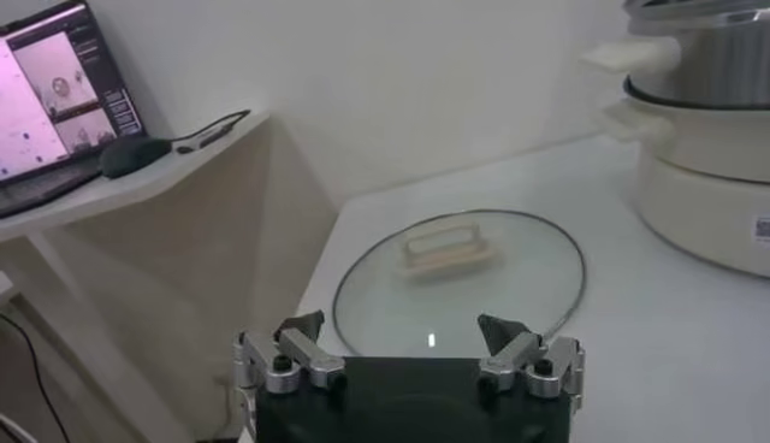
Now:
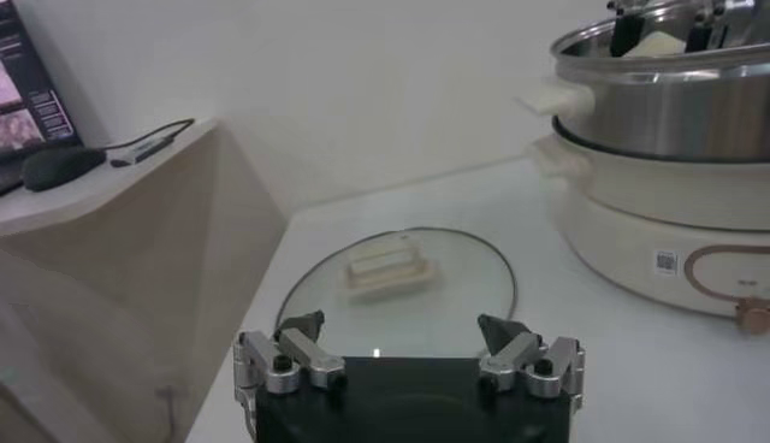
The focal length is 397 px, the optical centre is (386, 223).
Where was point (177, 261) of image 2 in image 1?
[234, 252]
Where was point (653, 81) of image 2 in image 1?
[754, 19]
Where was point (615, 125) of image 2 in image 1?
[704, 77]
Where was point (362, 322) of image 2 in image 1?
[421, 301]
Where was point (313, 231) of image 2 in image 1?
[365, 217]
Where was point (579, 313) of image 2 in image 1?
[659, 289]
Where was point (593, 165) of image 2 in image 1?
[676, 126]
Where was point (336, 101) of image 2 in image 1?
[387, 87]
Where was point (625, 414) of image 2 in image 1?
[724, 394]
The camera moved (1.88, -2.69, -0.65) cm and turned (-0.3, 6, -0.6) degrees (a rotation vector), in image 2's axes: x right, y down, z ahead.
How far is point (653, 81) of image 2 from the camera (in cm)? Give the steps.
Same point in image 1: (754, 19)
Lens distortion: small
Without the rotation = (754, 19) rotated by (0.3, -6, 0.6) degrees = (686, 37)
Disparity in y = 37 - 81 = -44 px
Pixels from centre = 37 - 223 = -186 px
Depth = (focal length * move down - pixels from centre * move ahead) / disparity = (397 * (-2.69) - (-186) * (-0.65)) / (-44) = (-1067.93 - 120.9) / (-44) = -1188.83 / (-44) = 27.0 cm
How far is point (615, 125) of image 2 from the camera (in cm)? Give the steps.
Same point in image 1: (704, 77)
Lens distortion: small
Without the rotation = (704, 77) rotated by (0.3, -6, 0.6) degrees = (643, 88)
Disparity in y = 88 - 125 = -37 px
Pixels from centre = 88 - 223 = -135 px
Depth = (focal length * move down - pixels from centre * move ahead) / disparity = (397 * (-2.69) - (-135) * (-0.65)) / (-37) = (-1067.93 - 87.75) / (-37) = -1155.68 / (-37) = 31.2 cm
